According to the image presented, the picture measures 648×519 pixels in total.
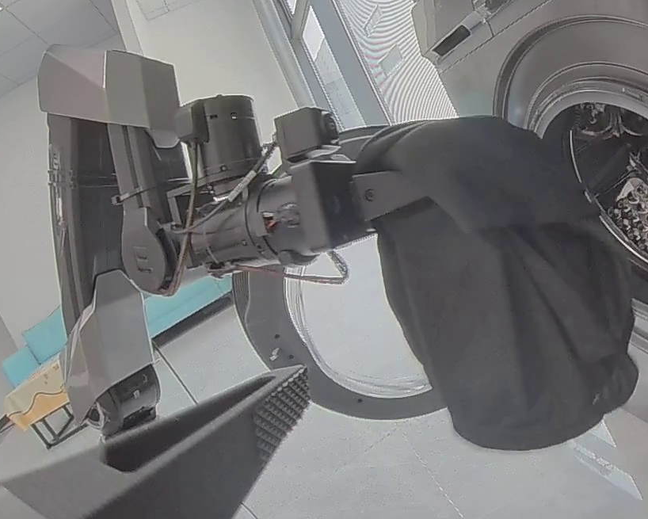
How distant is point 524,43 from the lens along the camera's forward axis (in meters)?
0.368

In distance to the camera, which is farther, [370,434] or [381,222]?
[370,434]

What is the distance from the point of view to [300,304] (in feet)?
2.063

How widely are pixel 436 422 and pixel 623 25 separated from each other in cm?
98.8

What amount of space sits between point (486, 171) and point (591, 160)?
1.753 ft

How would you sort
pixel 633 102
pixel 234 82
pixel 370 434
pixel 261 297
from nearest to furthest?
pixel 633 102 < pixel 261 297 < pixel 370 434 < pixel 234 82

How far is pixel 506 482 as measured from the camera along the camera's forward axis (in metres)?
0.714

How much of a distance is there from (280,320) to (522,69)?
0.477 m

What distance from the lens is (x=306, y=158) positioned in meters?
0.253

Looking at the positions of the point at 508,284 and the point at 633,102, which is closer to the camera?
the point at 508,284

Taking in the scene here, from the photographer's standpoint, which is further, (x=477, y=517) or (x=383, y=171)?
(x=477, y=517)

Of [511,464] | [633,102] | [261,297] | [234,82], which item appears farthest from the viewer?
[234,82]

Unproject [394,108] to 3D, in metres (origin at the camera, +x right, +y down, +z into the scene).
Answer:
(0.436, -1.016, 2.683)

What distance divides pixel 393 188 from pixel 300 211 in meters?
0.055

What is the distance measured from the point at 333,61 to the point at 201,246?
327.6 centimetres

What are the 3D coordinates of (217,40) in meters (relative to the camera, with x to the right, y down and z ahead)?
(-1.156, -2.006, 3.803)

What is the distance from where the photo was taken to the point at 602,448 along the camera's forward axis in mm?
619

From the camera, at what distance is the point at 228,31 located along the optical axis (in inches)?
149.17

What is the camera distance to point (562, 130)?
44.3 cm

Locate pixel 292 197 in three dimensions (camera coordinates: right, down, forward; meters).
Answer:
(-0.019, -0.035, 0.249)

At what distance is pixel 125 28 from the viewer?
2996mm

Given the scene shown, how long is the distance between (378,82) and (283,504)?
2.490m

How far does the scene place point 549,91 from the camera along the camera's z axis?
0.383m
